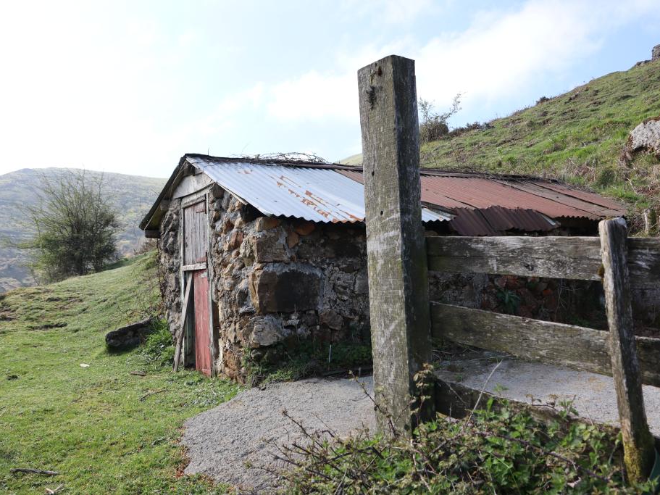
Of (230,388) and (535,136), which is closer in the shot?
(230,388)

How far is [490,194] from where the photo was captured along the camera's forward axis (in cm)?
871

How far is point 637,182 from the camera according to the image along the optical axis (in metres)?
11.6

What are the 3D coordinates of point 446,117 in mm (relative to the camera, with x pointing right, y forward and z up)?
(6163, 25159, 6888)

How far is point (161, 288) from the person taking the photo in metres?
10.4

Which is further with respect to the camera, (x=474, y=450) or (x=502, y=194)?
(x=502, y=194)

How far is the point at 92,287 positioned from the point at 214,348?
33.2ft

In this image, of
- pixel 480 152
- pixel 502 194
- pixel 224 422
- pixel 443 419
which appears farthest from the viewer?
pixel 480 152

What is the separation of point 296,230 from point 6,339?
28.4 ft

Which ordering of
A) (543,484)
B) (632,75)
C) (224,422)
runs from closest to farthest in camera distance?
(543,484) < (224,422) < (632,75)

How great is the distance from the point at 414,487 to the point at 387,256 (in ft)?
3.58

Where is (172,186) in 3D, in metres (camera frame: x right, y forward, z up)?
(-3.02, 9.15, 1.16)

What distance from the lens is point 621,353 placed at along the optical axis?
175 centimetres

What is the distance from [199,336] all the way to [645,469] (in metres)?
7.43

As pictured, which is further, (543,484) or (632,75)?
(632,75)

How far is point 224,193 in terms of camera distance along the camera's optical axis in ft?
24.1

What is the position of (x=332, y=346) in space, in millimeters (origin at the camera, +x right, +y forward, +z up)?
(30, 6414, -1333)

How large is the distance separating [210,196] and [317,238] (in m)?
2.16

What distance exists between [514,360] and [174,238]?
21.7 feet

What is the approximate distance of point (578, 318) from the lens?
26.8 ft

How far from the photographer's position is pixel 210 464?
4.02 meters

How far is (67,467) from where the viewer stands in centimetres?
434

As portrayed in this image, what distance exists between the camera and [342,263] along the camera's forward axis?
670 cm
